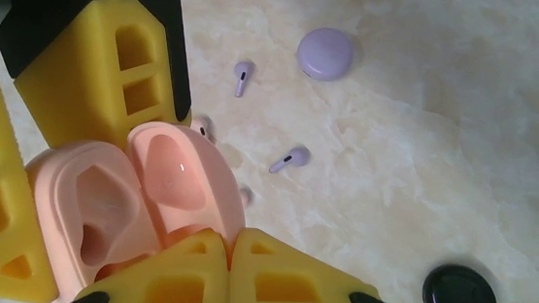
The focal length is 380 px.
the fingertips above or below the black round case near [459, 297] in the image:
above
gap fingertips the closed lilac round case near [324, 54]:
27 centimetres
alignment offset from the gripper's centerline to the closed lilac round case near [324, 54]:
9 centimetres to the right / 3 centimetres down
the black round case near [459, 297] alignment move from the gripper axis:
17 centimetres to the right / 18 centimetres down
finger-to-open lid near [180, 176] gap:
2 centimetres
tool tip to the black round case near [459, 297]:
27 centimetres
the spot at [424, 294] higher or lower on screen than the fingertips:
lower
